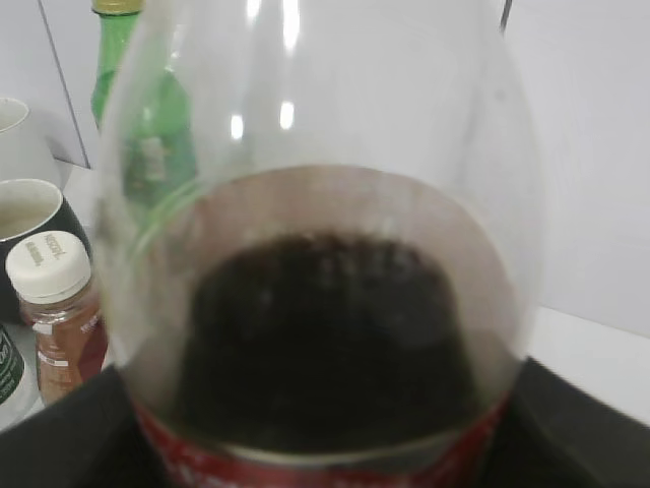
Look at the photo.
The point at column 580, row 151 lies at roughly 0.37 m from the camera.
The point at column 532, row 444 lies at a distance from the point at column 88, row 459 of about 0.05 m.
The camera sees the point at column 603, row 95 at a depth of 0.35 m.
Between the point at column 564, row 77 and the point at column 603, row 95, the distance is 0.03 m.
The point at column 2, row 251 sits 0.34 m from the camera.
